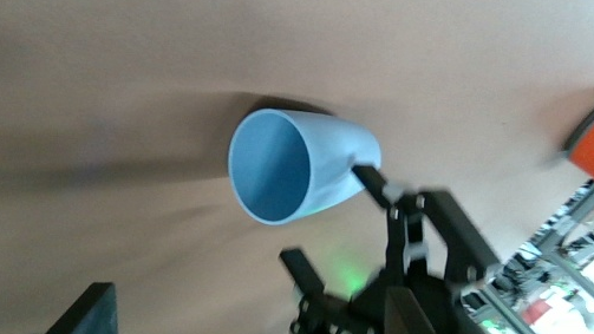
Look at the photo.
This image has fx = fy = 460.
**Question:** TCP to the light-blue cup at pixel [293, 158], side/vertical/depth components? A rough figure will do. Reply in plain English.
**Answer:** 2 centimetres to the right, 3 centimetres up and 20 centimetres forward, relative to the hand.

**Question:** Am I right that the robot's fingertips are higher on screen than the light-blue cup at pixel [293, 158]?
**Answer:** No.

